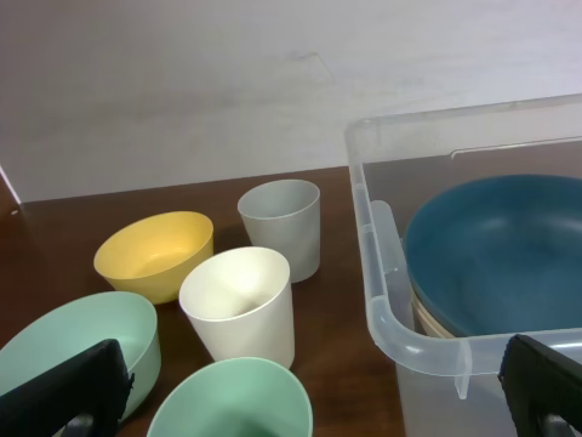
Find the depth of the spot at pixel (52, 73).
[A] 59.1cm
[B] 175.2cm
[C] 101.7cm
A

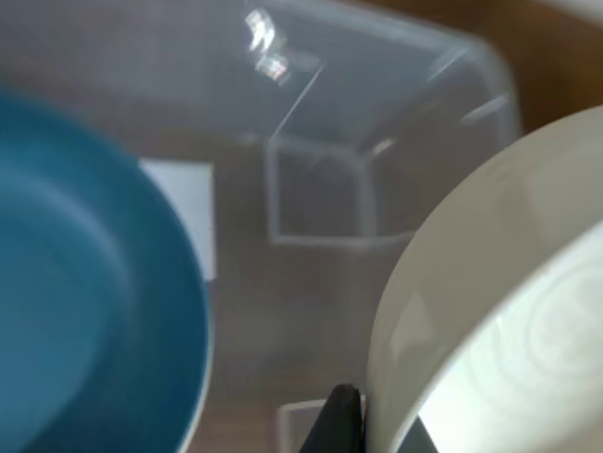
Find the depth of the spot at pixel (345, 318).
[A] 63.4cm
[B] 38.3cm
B

